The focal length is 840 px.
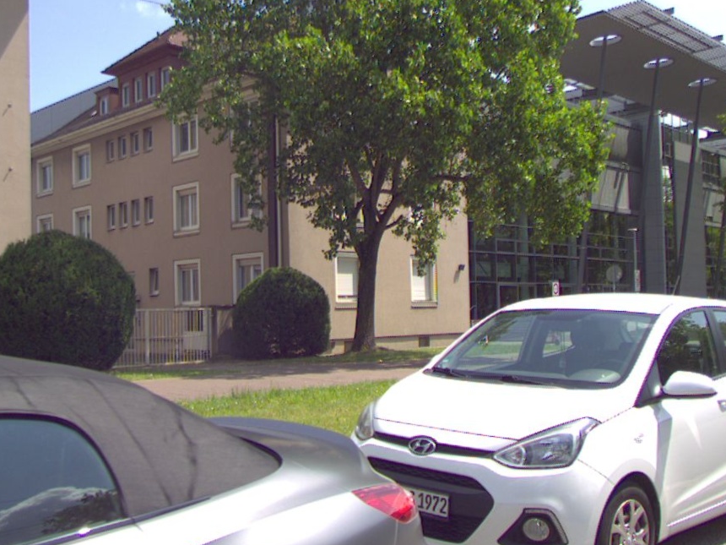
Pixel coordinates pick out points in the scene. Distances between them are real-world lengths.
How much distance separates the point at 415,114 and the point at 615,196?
57.2 meters

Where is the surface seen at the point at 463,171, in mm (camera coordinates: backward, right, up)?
(-27477, 3052, 3066)

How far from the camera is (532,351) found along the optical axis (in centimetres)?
651

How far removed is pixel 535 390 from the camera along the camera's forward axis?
475 cm

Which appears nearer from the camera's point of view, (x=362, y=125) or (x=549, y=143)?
(x=362, y=125)

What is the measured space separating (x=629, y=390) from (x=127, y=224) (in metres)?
33.8

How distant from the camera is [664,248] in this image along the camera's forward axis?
3044 inches

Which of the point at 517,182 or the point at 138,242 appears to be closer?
the point at 517,182

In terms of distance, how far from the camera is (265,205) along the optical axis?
24559 millimetres

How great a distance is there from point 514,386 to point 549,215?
1876cm

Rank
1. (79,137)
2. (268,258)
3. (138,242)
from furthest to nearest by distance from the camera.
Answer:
(79,137), (138,242), (268,258)

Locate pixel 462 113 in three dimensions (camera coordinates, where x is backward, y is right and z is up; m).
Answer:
(-20.08, 2.20, 3.53)

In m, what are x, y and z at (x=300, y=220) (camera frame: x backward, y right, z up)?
(-30.00, -2.30, 1.78)

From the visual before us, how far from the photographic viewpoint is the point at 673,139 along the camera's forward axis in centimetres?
7890

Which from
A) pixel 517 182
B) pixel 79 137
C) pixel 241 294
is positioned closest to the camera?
pixel 517 182

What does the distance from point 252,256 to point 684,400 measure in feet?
87.7

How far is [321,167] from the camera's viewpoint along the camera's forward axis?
67.2 ft

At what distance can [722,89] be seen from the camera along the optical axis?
71381 millimetres

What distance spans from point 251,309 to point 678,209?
6219 cm

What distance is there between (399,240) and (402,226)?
4179mm

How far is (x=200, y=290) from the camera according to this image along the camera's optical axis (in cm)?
3276

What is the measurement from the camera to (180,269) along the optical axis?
1335 inches

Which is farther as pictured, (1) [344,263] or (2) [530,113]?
(1) [344,263]
